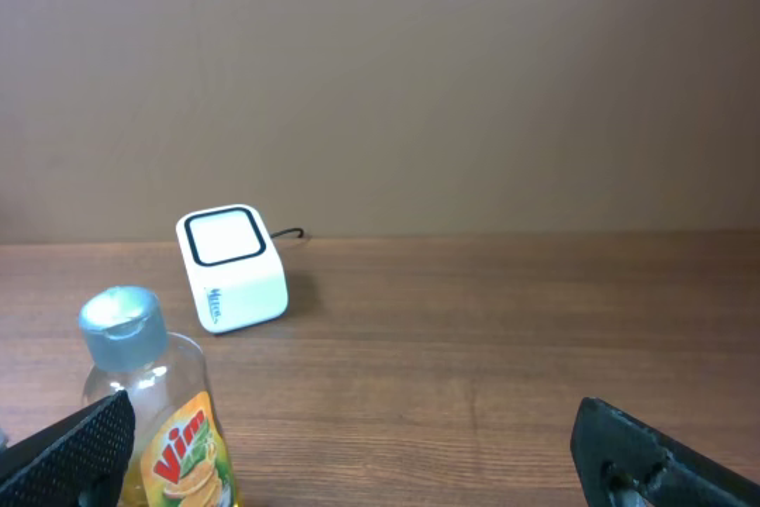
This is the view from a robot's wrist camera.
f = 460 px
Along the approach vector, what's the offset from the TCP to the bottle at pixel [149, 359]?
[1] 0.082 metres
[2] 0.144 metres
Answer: [1] 0.082 metres
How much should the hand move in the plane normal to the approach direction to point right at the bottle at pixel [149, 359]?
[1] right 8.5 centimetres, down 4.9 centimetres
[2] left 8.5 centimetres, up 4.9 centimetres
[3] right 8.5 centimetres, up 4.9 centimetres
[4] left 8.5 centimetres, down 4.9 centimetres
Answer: [4] left 8.5 centimetres, down 4.9 centimetres
